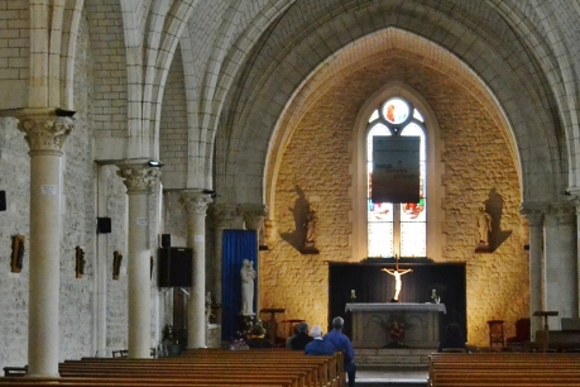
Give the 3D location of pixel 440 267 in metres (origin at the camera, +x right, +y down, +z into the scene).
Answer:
(4.62, 2.27, 37.52)

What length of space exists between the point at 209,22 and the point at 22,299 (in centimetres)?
937

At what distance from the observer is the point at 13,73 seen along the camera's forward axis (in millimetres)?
16710

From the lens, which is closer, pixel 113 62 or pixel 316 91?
pixel 113 62

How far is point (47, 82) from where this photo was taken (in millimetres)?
16423

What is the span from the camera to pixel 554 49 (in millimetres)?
26772

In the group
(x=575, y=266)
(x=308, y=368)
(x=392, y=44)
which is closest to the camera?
(x=308, y=368)

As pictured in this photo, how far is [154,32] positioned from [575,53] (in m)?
9.97

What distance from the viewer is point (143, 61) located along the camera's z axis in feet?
71.5

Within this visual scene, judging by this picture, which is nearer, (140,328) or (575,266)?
(140,328)

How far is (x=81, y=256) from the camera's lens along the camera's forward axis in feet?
71.2

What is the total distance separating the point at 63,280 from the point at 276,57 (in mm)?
13070

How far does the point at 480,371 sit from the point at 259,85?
18.1 meters

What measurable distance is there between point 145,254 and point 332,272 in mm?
16029

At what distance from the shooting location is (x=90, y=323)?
2260 centimetres

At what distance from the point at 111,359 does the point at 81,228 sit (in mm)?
3621

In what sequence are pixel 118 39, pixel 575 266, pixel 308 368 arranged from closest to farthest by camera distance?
pixel 308 368 < pixel 118 39 < pixel 575 266

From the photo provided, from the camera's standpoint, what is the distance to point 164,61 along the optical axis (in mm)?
22023

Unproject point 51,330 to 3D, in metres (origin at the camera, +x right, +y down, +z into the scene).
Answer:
(-3.19, 1.83, 16.34)

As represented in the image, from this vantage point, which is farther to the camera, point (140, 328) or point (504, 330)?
point (504, 330)

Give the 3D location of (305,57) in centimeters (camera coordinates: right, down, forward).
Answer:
(41, -363, 3269)

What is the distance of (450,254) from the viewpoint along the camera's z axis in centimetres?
3795

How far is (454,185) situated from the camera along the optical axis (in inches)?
1506
